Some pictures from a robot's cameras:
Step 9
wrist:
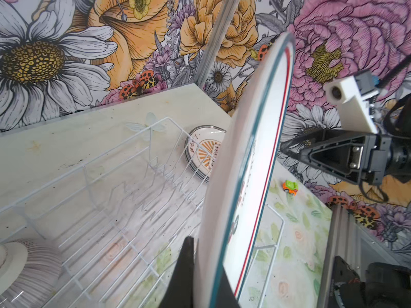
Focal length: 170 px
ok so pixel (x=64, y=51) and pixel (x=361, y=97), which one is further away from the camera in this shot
Pixel (x=64, y=51).
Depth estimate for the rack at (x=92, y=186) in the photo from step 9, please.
35.9 cm.
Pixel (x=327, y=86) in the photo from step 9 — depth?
27.4 cm.
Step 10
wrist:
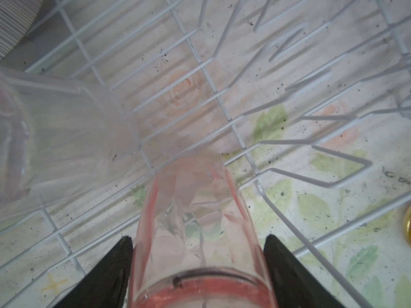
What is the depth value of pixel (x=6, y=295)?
19.3 cm.
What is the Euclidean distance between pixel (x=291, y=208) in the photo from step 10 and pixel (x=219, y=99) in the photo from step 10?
12.6 cm.
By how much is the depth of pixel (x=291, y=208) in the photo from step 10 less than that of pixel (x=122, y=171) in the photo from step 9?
22.1 cm.
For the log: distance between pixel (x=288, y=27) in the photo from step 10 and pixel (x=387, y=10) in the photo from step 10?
8.9 cm.
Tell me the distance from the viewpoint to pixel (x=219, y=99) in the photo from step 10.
16.8 cm.
